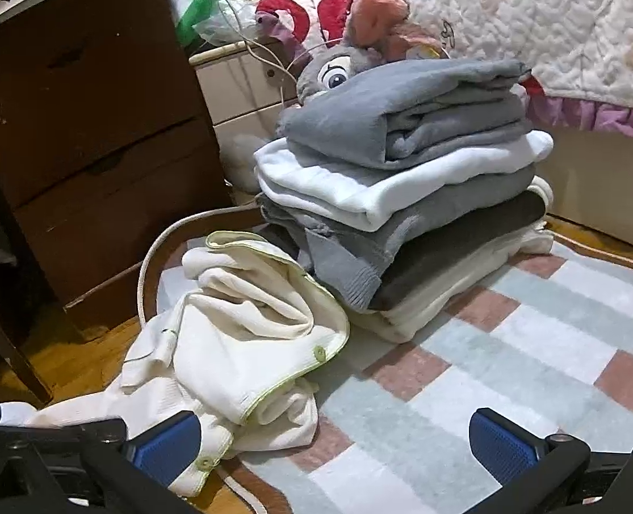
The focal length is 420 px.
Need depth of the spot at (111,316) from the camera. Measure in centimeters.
67 centimeters
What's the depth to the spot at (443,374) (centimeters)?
40 centimeters
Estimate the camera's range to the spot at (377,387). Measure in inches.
16 inches
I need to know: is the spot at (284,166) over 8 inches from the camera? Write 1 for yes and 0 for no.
1
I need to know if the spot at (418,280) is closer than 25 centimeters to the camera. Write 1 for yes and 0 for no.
0
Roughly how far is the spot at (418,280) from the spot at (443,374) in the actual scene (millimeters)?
105 millimeters
